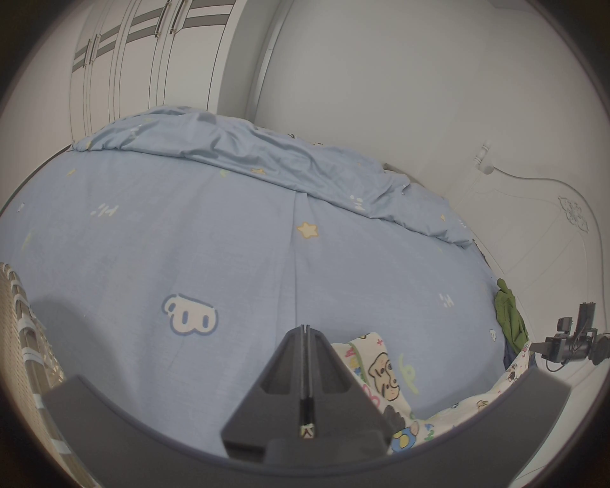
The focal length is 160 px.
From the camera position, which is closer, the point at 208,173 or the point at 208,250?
the point at 208,250

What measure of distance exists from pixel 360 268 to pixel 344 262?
0.027 m

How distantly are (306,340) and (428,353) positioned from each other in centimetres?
21.1

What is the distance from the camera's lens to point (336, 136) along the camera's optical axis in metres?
1.145

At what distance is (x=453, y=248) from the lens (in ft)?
1.546

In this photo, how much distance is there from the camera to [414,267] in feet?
0.959

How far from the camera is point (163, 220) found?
0.177 meters

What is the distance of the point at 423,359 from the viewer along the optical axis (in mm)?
158

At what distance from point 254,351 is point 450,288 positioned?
16.01 inches

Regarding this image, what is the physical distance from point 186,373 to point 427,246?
52.5cm

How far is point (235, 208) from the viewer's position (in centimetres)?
23.9

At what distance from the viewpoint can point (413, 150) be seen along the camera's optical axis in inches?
46.66

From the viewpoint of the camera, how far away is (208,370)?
9.8 centimetres

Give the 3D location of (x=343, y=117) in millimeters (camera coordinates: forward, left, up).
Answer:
(1037, -293, 961)

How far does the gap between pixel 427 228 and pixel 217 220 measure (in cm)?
54.5

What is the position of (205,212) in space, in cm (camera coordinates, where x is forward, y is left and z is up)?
(21.3, 14.2, 4.6)

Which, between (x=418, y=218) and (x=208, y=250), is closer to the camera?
(x=208, y=250)

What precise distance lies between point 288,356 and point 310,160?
1.255ft

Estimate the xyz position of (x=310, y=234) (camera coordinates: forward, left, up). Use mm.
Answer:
(253, -9, 15)

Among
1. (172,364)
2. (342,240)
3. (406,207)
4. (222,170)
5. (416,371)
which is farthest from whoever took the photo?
(406,207)

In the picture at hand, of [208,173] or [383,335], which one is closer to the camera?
[383,335]

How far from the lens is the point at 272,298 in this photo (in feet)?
0.531

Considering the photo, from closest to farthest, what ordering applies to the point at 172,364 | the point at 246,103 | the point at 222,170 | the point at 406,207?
1. the point at 172,364
2. the point at 222,170
3. the point at 406,207
4. the point at 246,103
